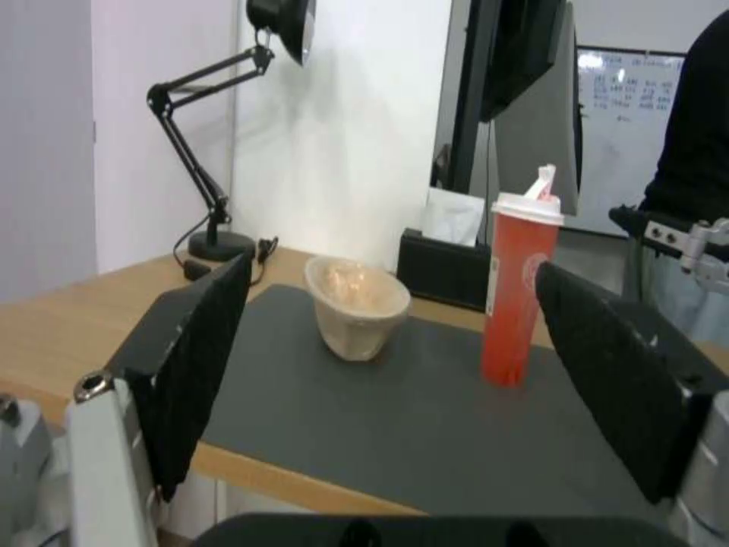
- What is the depth value of pixel x=53, y=352, in inches?
- 16.2 in
- Out of pixel x=592, y=270 and pixel x=150, y=120, which is closer in?
- pixel x=150, y=120
- Looking at this photo, what's the depth of pixel x=242, y=344, in inches?
- 19.0 in
- Say the depth of pixel x=384, y=469. Answer in inches.
- 12.9 in
- How far apart are pixel x=592, y=270 and pixel x=384, y=469 in real space, point to point, in inches?
- 114.6 in
- Can you measure pixel x=228, y=174 to pixel x=53, y=352, in inches?
- 24.7 in
- What distance separates pixel x=522, y=371 from the camera, in inches?
- 19.2 in
- Depth reading at pixel x=228, y=174, in inches?
- 38.6 in
